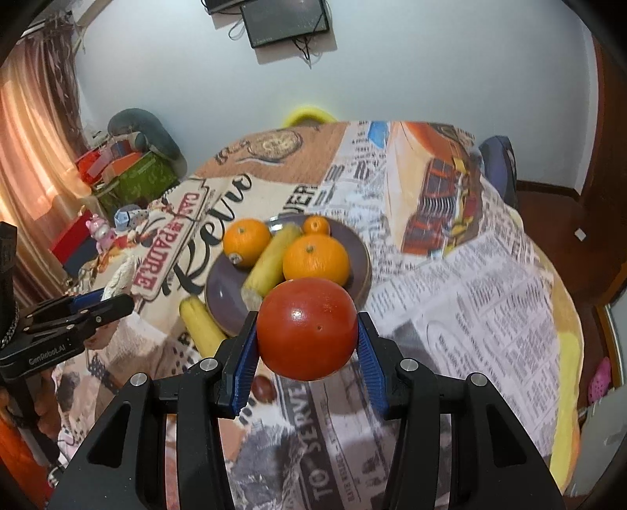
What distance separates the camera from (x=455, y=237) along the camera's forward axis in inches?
10.43

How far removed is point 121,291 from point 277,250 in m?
0.167

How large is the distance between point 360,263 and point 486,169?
4.059ft

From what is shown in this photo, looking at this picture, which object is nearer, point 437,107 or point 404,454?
point 404,454

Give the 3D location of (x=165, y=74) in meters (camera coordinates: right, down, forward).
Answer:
(-0.861, -1.131, 0.964)

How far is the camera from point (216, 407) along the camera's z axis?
63 millimetres

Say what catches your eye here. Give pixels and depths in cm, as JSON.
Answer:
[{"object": "bench", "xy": [490, 283], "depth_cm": 20.5}, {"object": "tomato", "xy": [307, 327], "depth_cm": 9.3}, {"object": "plate", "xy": [359, 251], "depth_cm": 27.0}]

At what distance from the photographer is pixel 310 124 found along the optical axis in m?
1.159

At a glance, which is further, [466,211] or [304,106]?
[304,106]

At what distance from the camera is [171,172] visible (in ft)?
4.730

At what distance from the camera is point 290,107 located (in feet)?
3.689

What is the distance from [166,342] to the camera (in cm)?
24.9

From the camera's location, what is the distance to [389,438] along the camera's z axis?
5.70 inches

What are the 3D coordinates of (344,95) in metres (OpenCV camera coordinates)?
(0.196, -0.850, 1.033)

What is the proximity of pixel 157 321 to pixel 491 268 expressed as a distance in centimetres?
42.3

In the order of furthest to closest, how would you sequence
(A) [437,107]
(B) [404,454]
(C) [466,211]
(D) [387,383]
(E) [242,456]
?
(A) [437,107]
(C) [466,211]
(E) [242,456]
(D) [387,383]
(B) [404,454]

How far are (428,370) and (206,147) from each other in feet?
5.355

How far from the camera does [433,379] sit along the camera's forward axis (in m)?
0.065
